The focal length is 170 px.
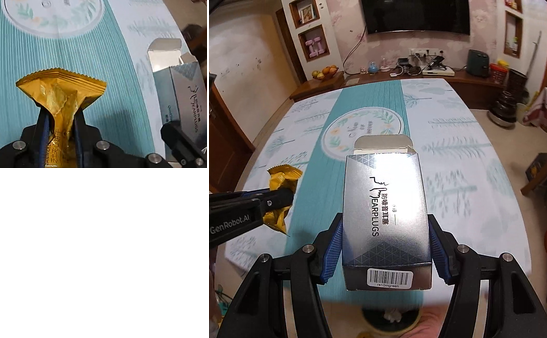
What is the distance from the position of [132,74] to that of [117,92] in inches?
1.89

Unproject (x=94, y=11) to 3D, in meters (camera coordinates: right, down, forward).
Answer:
(-0.014, -0.143, 0.321)

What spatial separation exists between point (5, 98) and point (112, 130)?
16.3 cm

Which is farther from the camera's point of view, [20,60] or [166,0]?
[166,0]

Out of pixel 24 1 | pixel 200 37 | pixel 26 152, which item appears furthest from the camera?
pixel 200 37

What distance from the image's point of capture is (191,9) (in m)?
1.976

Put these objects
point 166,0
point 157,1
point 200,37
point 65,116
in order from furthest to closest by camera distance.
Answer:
1. point 166,0
2. point 200,37
3. point 157,1
4. point 65,116

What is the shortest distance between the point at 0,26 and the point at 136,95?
259 millimetres

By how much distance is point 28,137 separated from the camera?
82mm

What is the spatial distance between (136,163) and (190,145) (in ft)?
0.261

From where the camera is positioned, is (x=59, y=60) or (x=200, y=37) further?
(x=200, y=37)

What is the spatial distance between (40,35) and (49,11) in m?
0.058

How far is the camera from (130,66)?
0.998 ft

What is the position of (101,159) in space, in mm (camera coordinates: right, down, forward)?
(0, 37, 78)

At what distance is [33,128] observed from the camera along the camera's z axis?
0.088 meters

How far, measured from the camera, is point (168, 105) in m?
0.169

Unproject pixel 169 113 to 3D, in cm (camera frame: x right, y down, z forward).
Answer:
(6.9, 3.0, 16.8)

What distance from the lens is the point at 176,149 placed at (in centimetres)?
14.0

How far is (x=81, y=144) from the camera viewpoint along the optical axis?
8.4 centimetres

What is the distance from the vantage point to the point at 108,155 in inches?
3.03

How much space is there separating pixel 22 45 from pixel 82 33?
10.7 centimetres

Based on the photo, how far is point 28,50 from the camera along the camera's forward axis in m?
0.244

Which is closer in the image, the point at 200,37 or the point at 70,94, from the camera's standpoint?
the point at 70,94
